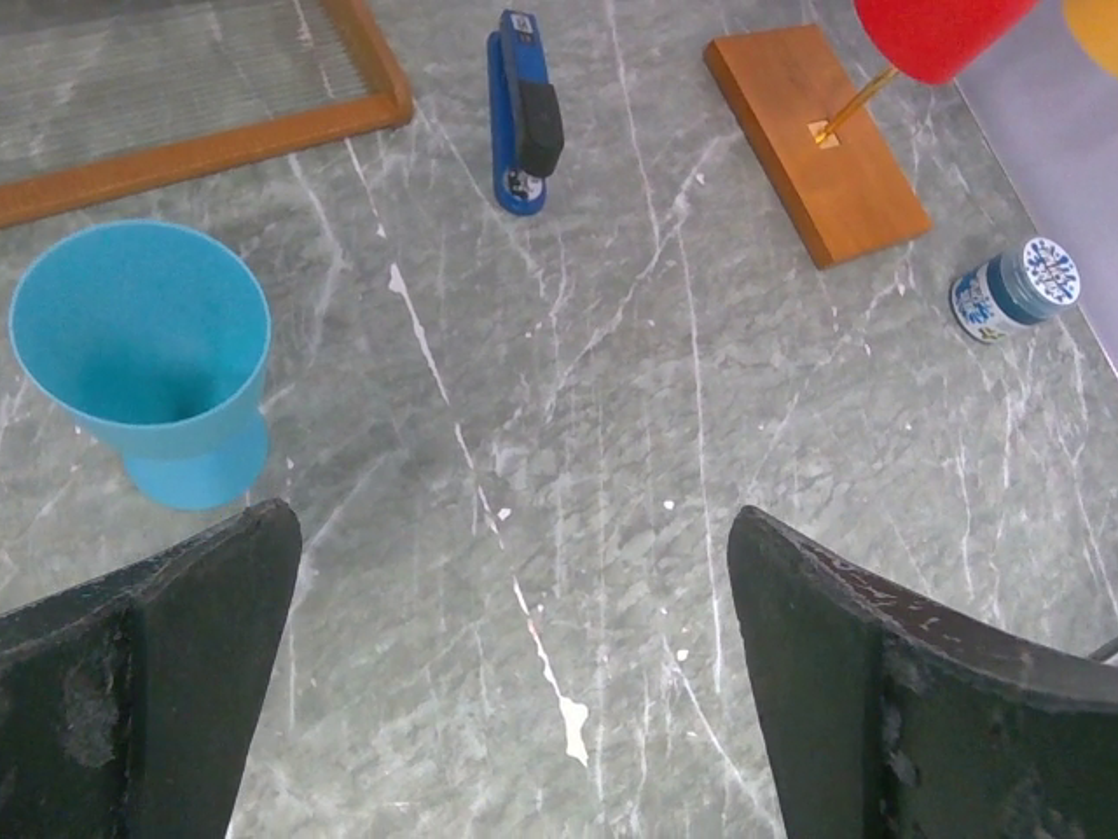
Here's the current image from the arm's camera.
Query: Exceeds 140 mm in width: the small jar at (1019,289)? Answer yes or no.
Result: No.
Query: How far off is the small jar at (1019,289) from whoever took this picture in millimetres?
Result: 582
